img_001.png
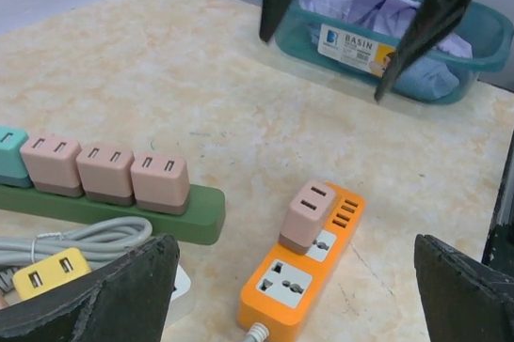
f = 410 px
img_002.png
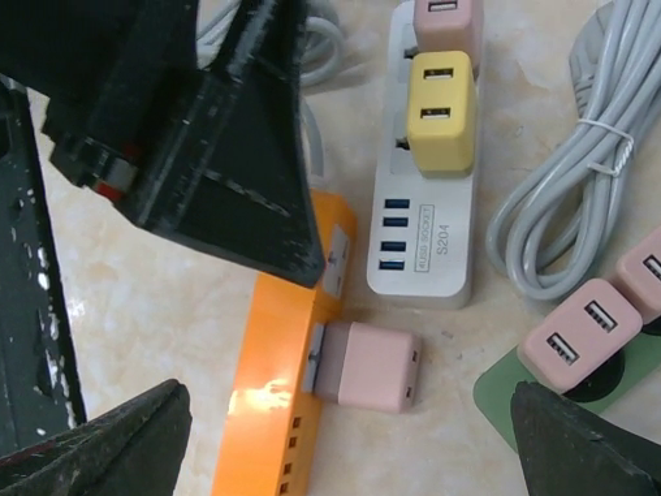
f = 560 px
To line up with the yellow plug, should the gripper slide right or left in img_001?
Left.
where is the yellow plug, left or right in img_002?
Right.
